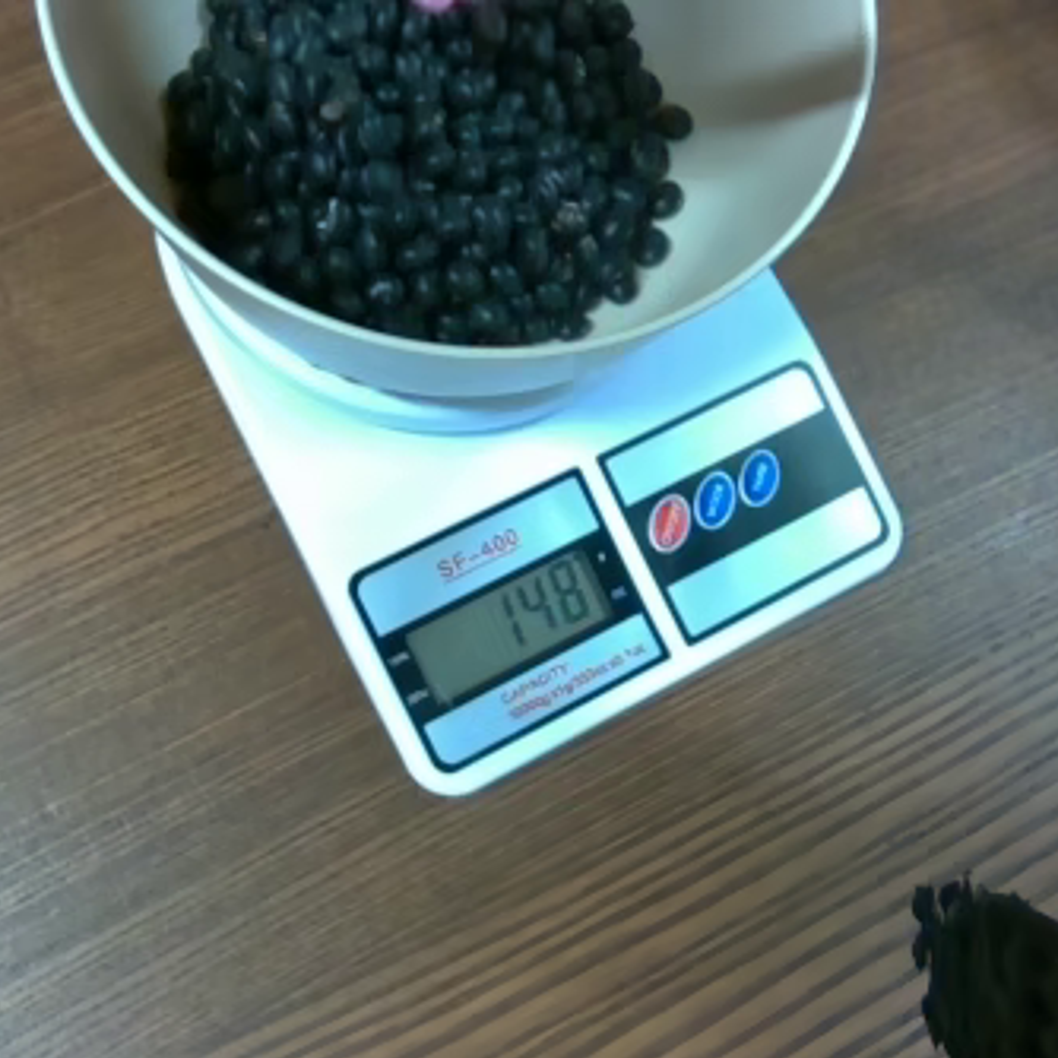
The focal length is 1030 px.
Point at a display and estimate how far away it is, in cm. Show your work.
Location: (540, 612)
Endpoints: (423, 671), (597, 580)
Size in pixels = sqrt((597 - 423)^2 + (671 - 580)^2) = 196 px
Physical size ≈ 5.1 cm
Distance from the camera = focal length * physical size / size in pixels = 1030 * 5.1 / 196 = 26.8 cm
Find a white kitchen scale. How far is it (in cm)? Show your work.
Location: (559, 543)
Endpoints: (293, 530), (778, 288)
Size in pixels = sqrt((778 - 293)^2 + (530 - 288)^2) = 542 px
Physical size ≈ 14.9 cm
Distance from the camera = focal length * physical size / size in pixels = 1030 * 14.9 / 542 = 28.3 cm
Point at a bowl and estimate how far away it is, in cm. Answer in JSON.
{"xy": [764, 61], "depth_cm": 24.4}
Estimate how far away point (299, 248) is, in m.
0.24
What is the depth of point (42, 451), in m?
0.28
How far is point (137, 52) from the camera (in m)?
0.23
